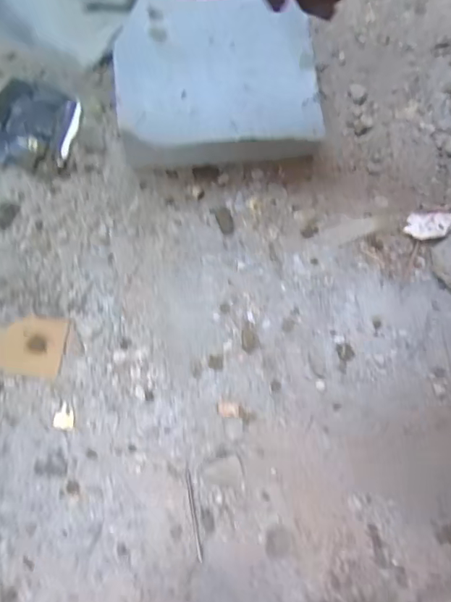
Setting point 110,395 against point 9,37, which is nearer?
point 9,37

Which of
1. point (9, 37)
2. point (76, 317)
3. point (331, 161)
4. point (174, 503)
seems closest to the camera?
point (9, 37)

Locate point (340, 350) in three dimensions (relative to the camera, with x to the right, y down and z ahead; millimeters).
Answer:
(111, 48, 476)

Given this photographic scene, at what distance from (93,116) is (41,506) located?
39.9 centimetres

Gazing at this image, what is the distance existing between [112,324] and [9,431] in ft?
0.430

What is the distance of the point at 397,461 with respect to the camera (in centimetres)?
44.8

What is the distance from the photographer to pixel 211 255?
1.669 feet

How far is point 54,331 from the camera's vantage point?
481mm

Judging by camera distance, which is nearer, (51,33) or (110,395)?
(51,33)

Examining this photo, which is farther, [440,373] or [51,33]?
[440,373]

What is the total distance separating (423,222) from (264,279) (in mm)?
175

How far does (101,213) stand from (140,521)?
30.0 cm

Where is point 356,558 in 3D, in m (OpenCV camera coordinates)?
(0.113, 0.223, 0.418)

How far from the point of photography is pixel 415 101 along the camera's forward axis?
58.0 centimetres

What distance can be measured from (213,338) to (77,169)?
0.234 meters

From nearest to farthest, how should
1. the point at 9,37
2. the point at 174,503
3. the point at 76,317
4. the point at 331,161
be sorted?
the point at 9,37 → the point at 174,503 → the point at 76,317 → the point at 331,161

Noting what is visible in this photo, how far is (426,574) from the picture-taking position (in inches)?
16.21

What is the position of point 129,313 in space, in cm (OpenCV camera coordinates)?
(-9.3, 1.3, 49.4)

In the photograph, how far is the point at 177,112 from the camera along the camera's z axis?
48.3 centimetres

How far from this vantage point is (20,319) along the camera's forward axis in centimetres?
48.4

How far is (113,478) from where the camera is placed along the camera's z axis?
1.454 feet

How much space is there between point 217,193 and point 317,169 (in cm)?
11.0

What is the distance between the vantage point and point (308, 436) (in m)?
0.456
